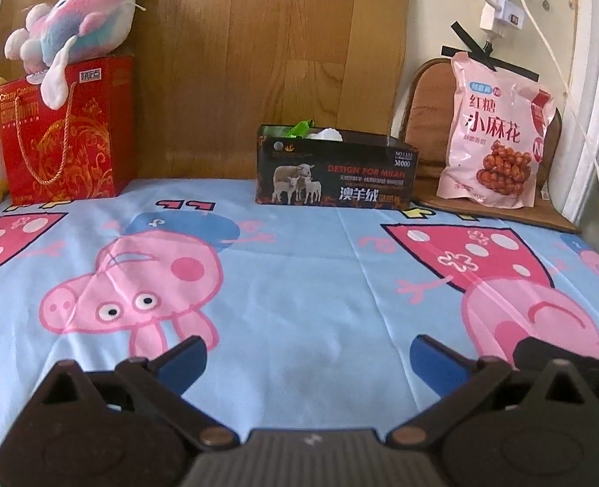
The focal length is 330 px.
**Question:** In the actual world, the pale blue cartoon-pig bedsheet seen at (305,277) is how far from the wooden headboard seen at (270,50)? Use a full sentence.
**Answer:** Between the pale blue cartoon-pig bedsheet seen at (305,277) and the wooden headboard seen at (270,50), the distance is 35.1 cm.

**Question:** Relative to the camera, is the pale blue cartoon-pig bedsheet seen at (305,277) nearer than the wooden headboard seen at (270,50)? Write 1 for yes and 0 for no.
**Answer:** 1

**Question:** Would you say the spot at pixel (166,136) is behind the spot at pixel (400,320), depth-wise, from the camera's view? Write 1 for yes and 0 for no.
**Answer:** 1

